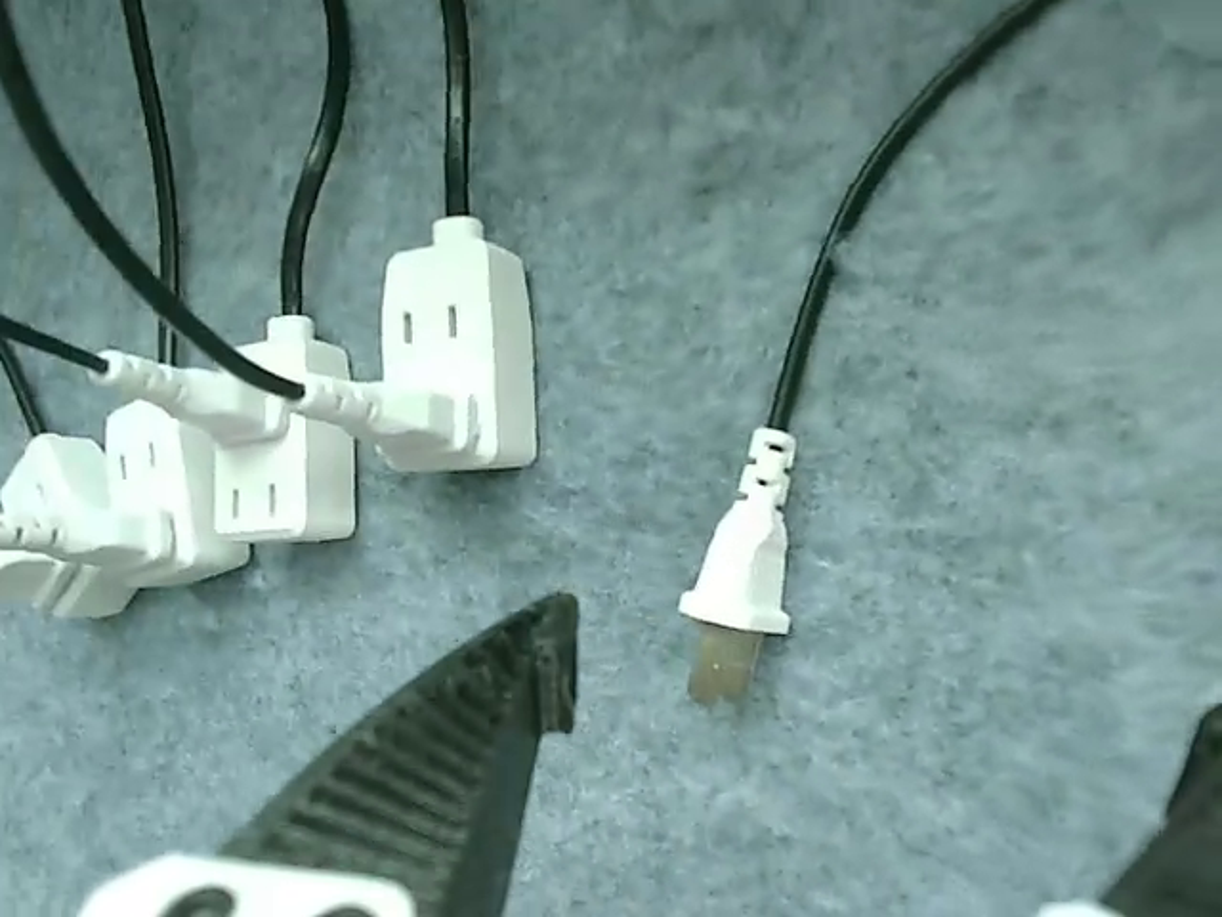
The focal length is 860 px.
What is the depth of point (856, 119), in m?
0.17
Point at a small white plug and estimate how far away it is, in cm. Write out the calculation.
Location: (455, 300)
Opposite edges: (445, 219), (455, 471)
Apparent span = √((455 − 445)² + (471 − 219)²) = 252 px
Real span ≈ 5.6 cm
Depth = focal length × real span / apparent span = 860 × 5.6 / 252 = 19.1 cm
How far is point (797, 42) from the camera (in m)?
0.17
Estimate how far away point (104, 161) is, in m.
0.27
